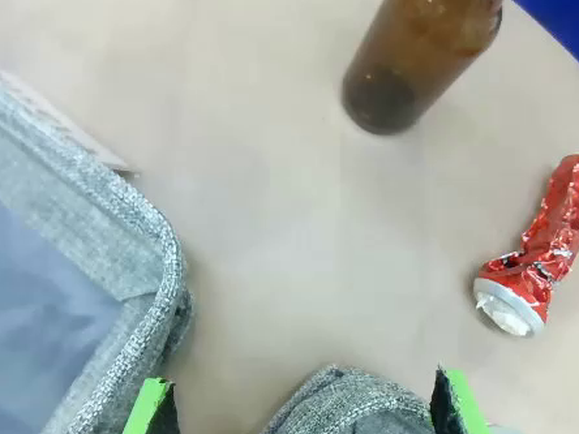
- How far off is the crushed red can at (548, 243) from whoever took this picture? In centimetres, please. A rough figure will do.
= 26
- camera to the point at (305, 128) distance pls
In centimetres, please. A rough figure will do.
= 28
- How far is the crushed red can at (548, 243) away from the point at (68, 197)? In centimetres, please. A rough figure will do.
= 28
